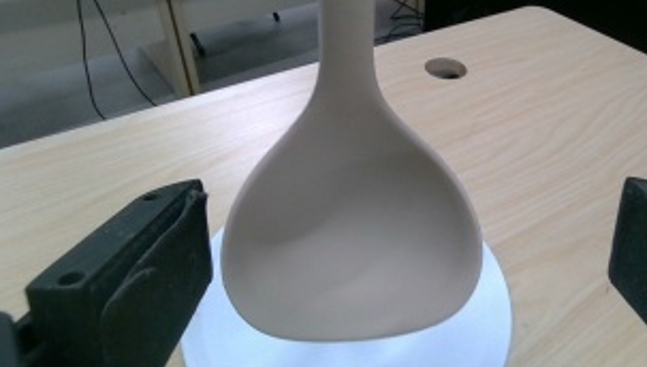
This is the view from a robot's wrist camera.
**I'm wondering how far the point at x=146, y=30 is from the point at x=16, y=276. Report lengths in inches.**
47.7 inches

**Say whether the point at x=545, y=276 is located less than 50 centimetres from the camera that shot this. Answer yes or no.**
yes

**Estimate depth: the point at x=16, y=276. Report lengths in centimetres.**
32.6 centimetres

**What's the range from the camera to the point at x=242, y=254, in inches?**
6.0 inches

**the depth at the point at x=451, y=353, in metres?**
0.264 metres

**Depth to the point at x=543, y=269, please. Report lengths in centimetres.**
31.5 centimetres

